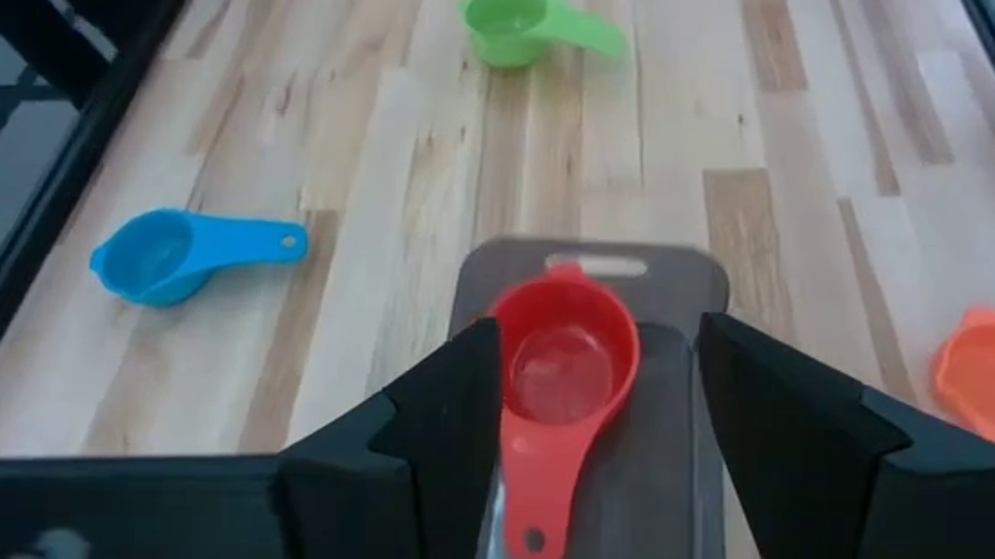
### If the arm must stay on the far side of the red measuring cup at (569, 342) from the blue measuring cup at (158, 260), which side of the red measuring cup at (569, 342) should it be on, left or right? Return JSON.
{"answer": "right"}

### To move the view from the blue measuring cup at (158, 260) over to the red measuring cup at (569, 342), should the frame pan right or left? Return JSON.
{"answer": "right"}

